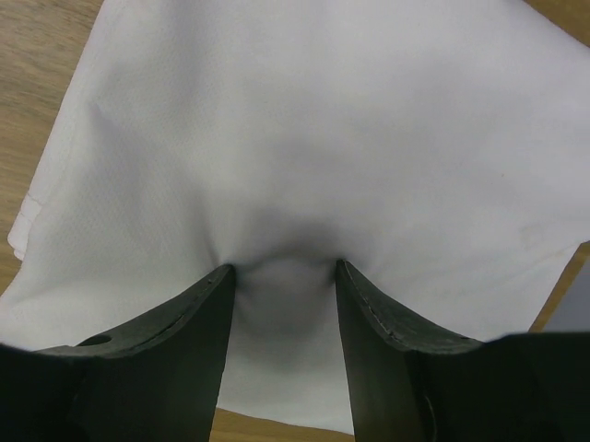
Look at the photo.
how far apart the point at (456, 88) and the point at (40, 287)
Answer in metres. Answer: 0.185 metres
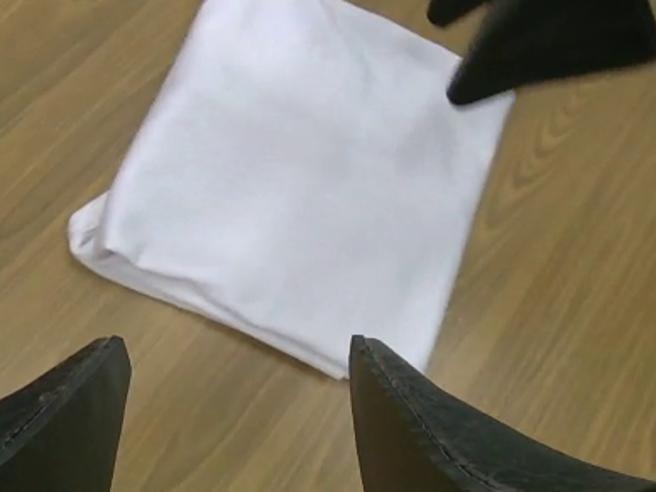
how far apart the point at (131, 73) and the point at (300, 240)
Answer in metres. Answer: 0.139 metres
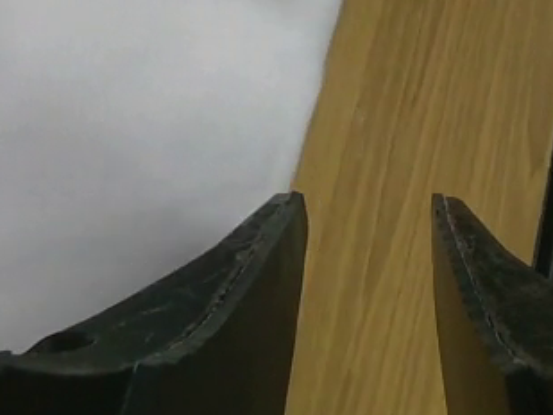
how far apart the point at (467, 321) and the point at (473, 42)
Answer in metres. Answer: 0.231 metres
